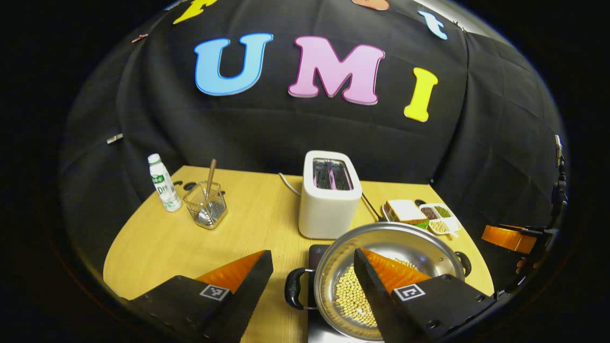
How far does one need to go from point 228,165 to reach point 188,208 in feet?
1.440

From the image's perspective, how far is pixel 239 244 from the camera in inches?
14.62

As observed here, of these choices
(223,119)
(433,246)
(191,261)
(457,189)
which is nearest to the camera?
(433,246)

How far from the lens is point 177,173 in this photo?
0.604 meters

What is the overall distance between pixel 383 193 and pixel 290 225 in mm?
361

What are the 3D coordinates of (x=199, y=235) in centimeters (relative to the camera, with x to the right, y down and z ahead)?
(-28.0, 18.6, 36.3)

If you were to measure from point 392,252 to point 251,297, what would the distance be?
297 mm

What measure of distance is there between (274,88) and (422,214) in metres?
0.721

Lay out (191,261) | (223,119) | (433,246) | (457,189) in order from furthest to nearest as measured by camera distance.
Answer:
(457,189) > (223,119) > (191,261) > (433,246)

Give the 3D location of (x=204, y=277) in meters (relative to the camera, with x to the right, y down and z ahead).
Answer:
(-0.069, 0.079, 0.079)

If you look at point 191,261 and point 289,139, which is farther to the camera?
point 289,139

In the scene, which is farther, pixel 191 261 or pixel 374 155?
pixel 374 155

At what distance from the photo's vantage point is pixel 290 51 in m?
0.515

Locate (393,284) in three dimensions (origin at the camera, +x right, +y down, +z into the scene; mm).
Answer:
(52, 78, 73)

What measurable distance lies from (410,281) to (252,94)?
738mm

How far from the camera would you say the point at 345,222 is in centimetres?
37.3

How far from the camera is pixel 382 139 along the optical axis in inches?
29.29

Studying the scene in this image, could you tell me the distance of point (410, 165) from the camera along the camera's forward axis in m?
0.838

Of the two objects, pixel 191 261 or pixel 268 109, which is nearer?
pixel 191 261

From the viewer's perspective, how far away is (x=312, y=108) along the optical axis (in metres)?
0.662

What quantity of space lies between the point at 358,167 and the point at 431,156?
1.597 feet

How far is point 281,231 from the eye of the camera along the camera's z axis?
0.428m

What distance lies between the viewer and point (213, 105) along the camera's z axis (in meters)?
0.608
